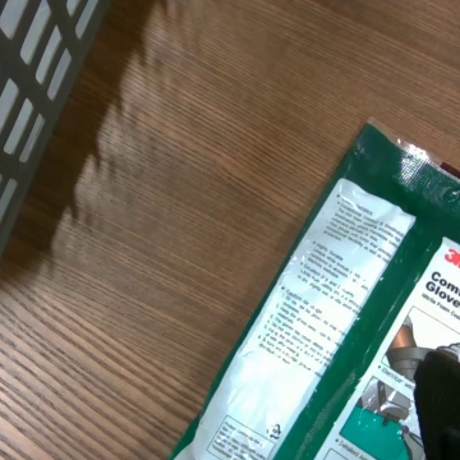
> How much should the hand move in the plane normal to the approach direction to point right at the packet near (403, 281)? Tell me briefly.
It's 119 millimetres right and 63 millimetres down.
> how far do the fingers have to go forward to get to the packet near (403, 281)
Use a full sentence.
The forward offset of the packet near (403, 281) from the gripper's fingertips along the tool axis is 137 millimetres.
